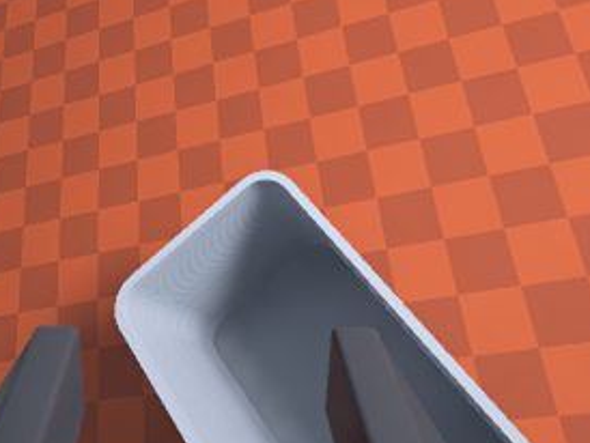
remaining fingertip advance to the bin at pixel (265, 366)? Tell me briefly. Roughly 13 centimetres ahead of the tips.
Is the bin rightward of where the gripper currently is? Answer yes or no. Yes.
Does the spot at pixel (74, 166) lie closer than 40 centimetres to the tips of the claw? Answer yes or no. Yes.
